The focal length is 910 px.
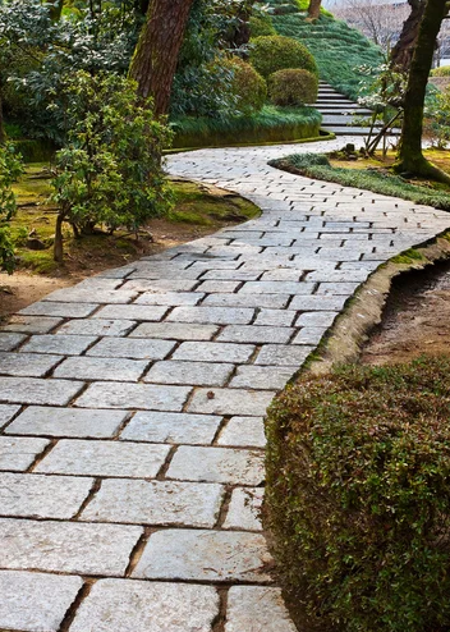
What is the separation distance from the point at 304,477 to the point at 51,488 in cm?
124

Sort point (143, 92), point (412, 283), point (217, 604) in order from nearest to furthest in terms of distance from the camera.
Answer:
1. point (217, 604)
2. point (412, 283)
3. point (143, 92)

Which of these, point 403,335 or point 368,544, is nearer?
point 368,544

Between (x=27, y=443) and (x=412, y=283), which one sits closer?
(x=27, y=443)

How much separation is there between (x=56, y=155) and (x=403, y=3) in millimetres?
31371

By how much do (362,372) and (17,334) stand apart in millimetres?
2847

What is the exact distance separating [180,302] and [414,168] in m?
7.58

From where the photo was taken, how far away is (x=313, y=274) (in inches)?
259

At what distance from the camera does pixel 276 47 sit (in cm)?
2091

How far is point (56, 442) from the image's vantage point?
12.3 feet

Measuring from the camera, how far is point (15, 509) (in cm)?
319

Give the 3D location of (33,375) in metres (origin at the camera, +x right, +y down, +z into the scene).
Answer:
(-0.96, 0.30, 4.52)

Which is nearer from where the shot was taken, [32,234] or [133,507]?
[133,507]

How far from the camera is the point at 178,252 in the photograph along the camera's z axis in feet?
24.5

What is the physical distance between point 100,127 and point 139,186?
1.91 feet

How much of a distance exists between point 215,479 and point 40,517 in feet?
2.22

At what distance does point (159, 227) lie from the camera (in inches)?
338

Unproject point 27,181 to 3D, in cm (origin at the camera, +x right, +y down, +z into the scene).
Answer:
(-231, -158, 1053)

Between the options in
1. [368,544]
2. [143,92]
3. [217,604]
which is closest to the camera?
[368,544]

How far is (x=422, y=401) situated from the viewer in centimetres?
258

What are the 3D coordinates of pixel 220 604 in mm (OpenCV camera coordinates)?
(-13, 842, 2668)

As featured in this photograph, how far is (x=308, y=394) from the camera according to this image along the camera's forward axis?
269 centimetres

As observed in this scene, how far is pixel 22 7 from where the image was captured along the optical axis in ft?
34.9
